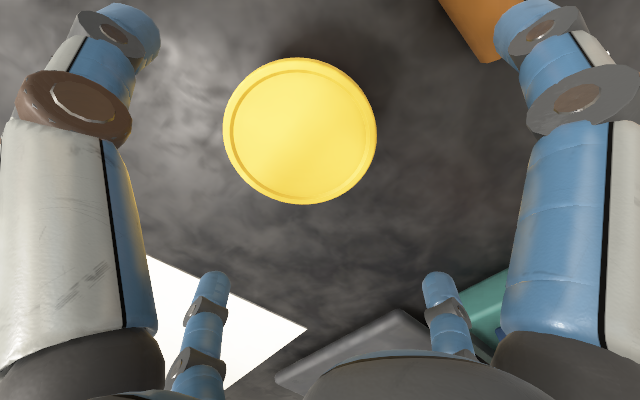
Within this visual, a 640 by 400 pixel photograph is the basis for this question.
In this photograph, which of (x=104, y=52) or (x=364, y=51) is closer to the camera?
(x=104, y=52)

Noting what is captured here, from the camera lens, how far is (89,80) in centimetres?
7.9

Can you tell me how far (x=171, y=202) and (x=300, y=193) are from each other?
15.3 centimetres

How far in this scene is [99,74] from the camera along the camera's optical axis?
83 mm

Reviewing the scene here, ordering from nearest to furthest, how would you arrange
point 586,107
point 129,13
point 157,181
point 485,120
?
point 586,107, point 129,13, point 485,120, point 157,181

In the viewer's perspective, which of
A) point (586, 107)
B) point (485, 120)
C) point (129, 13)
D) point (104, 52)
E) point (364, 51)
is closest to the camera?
point (586, 107)

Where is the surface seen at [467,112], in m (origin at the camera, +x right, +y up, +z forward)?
(0.120, 0.071, 0.251)

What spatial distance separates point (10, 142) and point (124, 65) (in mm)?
44

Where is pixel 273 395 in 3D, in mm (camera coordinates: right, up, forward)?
(-84, -352, 555)

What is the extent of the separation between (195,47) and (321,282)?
276 mm

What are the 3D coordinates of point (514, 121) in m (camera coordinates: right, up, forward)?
(0.161, 0.065, 0.255)

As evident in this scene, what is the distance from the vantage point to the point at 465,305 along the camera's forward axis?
1.159 ft

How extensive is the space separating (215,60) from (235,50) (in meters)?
0.018

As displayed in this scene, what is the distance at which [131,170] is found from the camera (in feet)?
0.947

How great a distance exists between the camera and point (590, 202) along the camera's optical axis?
0.184 ft

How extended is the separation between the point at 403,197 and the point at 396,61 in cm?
12.6

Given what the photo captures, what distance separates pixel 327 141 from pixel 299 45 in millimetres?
77

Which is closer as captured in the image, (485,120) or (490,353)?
(485,120)

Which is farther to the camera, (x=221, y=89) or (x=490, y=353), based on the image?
(x=490, y=353)

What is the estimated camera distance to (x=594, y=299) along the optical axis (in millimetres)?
48

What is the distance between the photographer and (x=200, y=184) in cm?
29.6

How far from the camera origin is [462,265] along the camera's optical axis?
0.354 meters

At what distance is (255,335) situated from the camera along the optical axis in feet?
1.440
